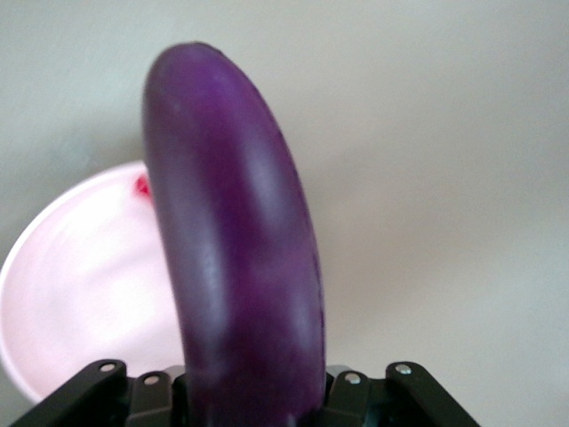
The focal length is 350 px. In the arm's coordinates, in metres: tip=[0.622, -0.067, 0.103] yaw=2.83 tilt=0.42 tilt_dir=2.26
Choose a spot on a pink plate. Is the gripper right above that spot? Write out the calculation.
Pink plate: at (85, 295)
Going straight down, the gripper lands at: (222, 260)
Gap right in the image ≈ -0.092 m
Gap up in the image ≈ -0.007 m
Image right, in the arm's axes = (cos(yaw), sin(yaw)) = (cos(2.83), sin(2.83)) = (-0.952, 0.307)
Image up, in the arm's axes = (-sin(yaw), cos(yaw)) = (-0.307, -0.952)
Move = gap right × image right + gap up × image up = -0.092 × (-0.952, 0.307) + (-0.007) × (-0.307, -0.952) = (0.090, -0.022) m
Goal = tip + move = (0.622, -0.067) + (0.090, -0.022) = (0.712, -0.089) m
Distance to move = √(0.090² + (-0.022)²) = 0.093 m
Lined up (within 0.02 m)? 0.093 ≥ 0.02, so no
